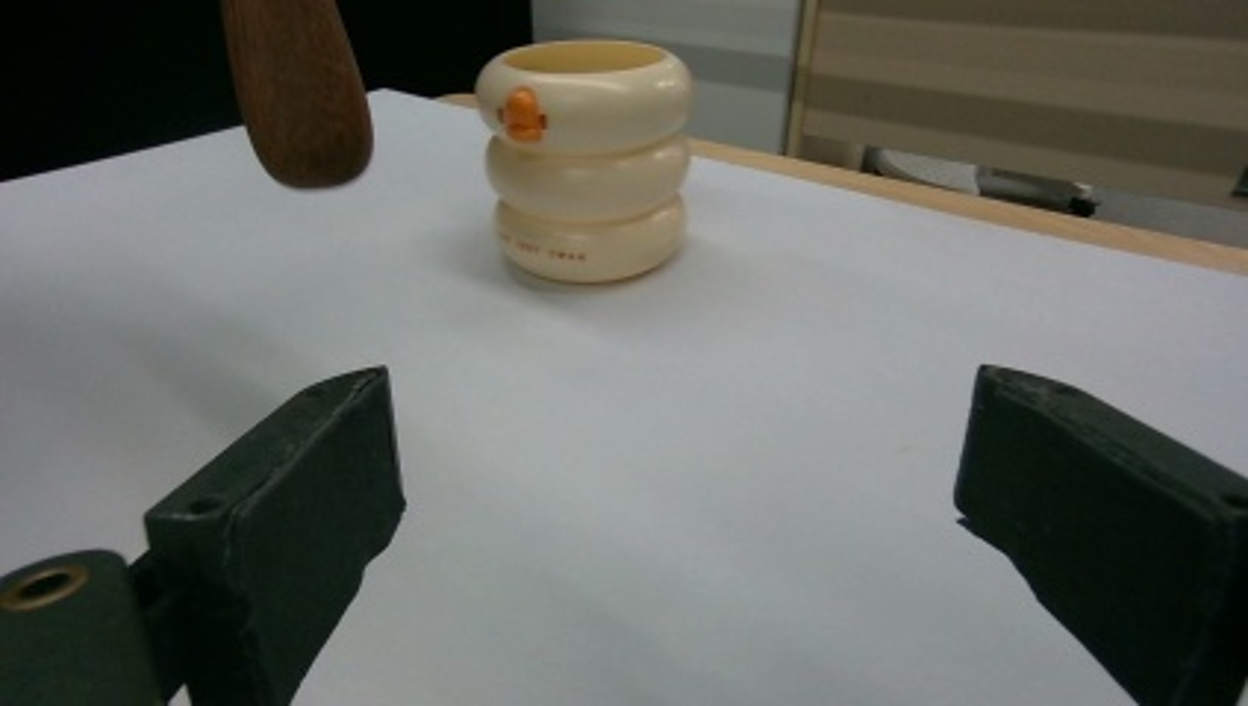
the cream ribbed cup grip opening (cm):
9.8
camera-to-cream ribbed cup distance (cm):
28.8
